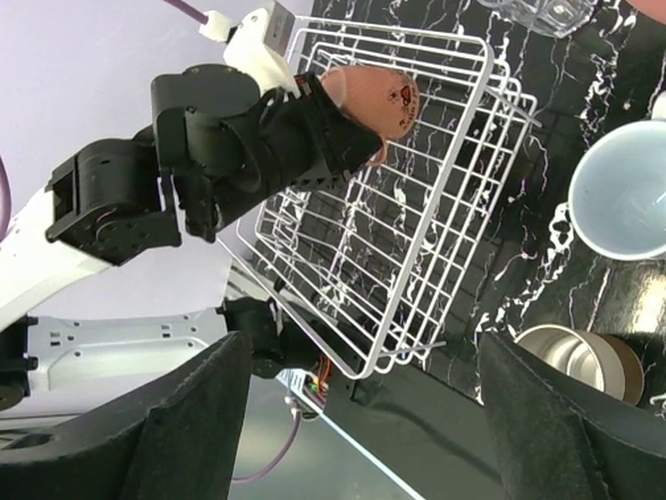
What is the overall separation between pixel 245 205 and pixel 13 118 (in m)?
0.493

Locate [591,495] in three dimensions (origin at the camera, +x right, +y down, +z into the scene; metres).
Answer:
(0.037, 0.035, 0.070)

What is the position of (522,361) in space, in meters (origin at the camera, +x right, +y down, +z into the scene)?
(0.042, 0.025, 0.110)

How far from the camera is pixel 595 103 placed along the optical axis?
17.13 inches

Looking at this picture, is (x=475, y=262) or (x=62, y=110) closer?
(x=475, y=262)

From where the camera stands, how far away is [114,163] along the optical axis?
14.69 inches

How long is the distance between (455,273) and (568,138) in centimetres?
17.0

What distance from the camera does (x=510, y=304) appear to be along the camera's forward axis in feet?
1.554

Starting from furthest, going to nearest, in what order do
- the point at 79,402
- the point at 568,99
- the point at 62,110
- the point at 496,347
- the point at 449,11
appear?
the point at 79,402, the point at 62,110, the point at 449,11, the point at 568,99, the point at 496,347

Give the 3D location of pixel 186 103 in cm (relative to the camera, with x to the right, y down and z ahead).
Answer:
(-9.2, -9.3, 34.0)

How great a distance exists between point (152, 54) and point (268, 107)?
491mm

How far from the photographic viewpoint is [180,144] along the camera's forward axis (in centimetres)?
35.5

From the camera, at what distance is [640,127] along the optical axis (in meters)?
0.309

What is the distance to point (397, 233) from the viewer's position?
0.610 meters

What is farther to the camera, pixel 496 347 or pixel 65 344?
pixel 65 344

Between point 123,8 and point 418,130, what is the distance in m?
0.467

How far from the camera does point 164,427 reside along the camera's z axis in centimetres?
8.7

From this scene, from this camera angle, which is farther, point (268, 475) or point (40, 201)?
point (268, 475)

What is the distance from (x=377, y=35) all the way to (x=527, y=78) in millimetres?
269

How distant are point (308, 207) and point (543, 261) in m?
0.396

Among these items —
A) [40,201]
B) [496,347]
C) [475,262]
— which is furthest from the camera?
[475,262]

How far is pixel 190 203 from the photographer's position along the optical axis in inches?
15.37

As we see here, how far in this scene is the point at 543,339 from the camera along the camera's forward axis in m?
0.374
